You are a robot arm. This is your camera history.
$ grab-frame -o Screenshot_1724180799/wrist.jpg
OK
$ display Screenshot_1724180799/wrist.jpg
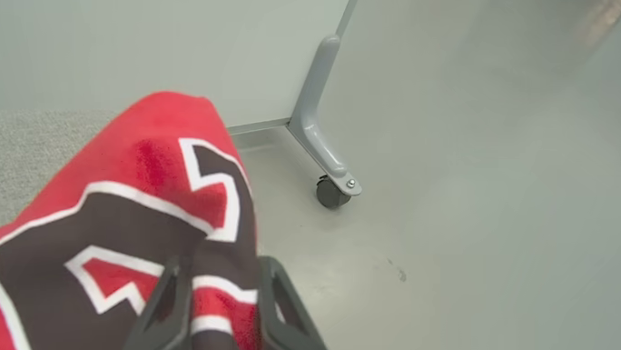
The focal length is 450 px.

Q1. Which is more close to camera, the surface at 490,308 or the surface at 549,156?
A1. The surface at 490,308.

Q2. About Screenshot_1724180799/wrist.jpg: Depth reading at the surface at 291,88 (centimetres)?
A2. 81.9 centimeters.

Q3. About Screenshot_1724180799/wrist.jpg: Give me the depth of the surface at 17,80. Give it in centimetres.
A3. 50.0 centimeters.

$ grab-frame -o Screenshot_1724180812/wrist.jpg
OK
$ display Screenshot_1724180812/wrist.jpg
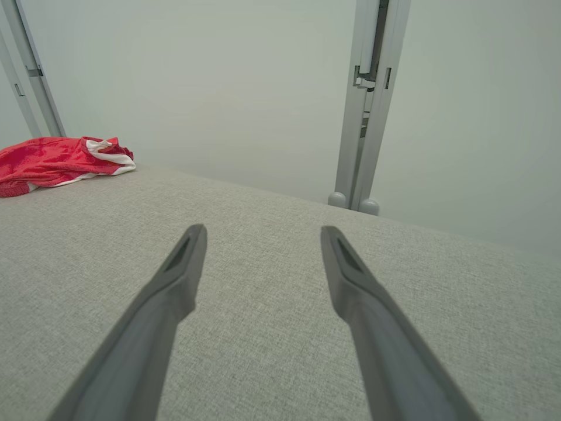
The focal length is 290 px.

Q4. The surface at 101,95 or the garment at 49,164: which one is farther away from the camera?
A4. The surface at 101,95.

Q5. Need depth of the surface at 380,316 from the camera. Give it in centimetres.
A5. 7.2 centimeters.

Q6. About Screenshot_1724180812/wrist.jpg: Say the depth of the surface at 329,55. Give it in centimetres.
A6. 54.5 centimeters.

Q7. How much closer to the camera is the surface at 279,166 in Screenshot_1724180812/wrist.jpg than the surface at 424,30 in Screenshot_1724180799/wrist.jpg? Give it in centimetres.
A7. 92.3 centimeters.

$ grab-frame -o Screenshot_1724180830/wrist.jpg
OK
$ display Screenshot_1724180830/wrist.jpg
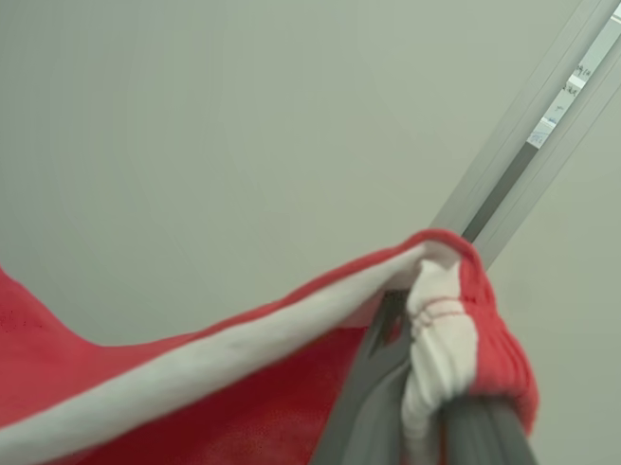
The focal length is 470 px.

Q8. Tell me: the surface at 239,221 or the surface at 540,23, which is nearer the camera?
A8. The surface at 540,23.

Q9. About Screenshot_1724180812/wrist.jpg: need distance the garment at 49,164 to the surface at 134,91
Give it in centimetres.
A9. 42.4 centimeters.

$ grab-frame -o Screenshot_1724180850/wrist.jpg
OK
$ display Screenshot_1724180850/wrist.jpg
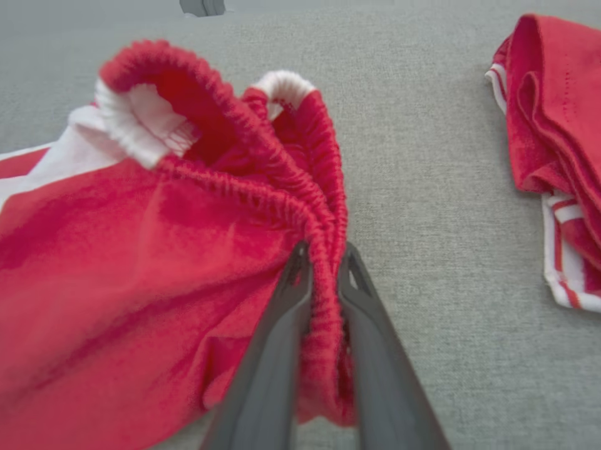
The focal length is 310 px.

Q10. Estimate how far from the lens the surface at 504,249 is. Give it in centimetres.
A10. 13.8 centimeters.

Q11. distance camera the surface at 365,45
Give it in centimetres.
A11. 22.6 centimeters.

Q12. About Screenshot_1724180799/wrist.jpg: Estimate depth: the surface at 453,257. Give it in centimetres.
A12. 84.7 centimeters.

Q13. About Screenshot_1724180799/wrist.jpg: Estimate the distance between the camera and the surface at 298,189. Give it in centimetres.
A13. 84.4 centimeters.

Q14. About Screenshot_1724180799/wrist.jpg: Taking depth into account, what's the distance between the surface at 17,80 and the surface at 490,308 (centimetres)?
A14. 77.8 centimeters.

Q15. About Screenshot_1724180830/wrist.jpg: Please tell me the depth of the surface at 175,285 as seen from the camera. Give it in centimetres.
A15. 62.7 centimeters.

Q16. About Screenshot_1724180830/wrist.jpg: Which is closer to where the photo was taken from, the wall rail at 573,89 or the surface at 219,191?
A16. The wall rail at 573,89.

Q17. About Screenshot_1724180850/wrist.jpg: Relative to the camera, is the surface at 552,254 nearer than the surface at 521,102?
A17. Yes.

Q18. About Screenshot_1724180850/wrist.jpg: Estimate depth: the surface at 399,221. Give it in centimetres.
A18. 15.0 centimeters.

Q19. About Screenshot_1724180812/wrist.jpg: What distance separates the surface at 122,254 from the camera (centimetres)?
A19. 27.2 centimeters.

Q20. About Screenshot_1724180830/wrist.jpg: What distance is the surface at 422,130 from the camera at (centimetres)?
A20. 49.7 centimeters.

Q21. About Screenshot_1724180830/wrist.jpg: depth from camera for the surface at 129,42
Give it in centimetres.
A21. 65.1 centimeters.

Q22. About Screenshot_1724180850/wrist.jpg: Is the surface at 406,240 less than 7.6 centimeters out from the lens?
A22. No.

